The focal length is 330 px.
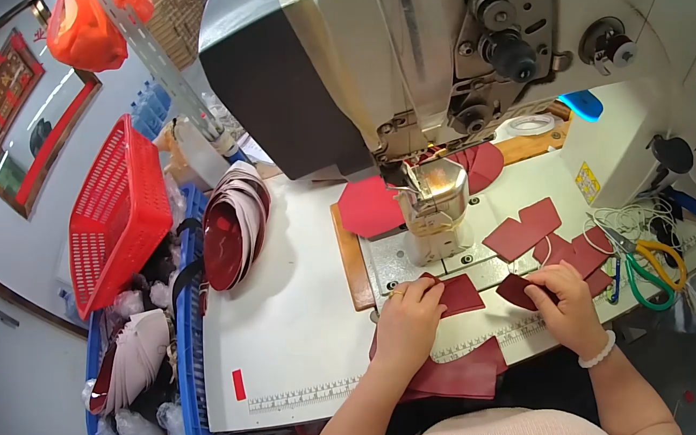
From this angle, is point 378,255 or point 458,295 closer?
point 458,295

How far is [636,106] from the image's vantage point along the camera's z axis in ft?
0.750

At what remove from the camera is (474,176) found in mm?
456

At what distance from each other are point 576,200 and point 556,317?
0.225 m

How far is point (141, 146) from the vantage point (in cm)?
61.1

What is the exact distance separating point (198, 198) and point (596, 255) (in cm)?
77.2

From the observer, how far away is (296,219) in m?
0.622

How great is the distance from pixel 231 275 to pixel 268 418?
0.255m

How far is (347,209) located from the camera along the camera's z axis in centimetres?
52.8

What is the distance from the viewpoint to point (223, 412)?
45.4 centimetres

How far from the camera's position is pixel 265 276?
0.578 meters

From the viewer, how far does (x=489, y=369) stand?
35.7 cm

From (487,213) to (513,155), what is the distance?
0.395 ft

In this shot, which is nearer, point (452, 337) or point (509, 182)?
point (452, 337)

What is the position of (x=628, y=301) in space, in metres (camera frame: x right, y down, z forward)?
(0.389, 0.113, 0.328)

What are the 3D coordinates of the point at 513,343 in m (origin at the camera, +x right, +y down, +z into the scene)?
(0.212, 0.164, 0.367)

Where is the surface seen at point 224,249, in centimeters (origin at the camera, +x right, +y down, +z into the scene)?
(-25.1, 6.0, 63.6)

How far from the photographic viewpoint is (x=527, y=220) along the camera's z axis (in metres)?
0.440

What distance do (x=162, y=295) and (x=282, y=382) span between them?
12.64 inches

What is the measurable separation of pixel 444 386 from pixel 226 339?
0.378 meters
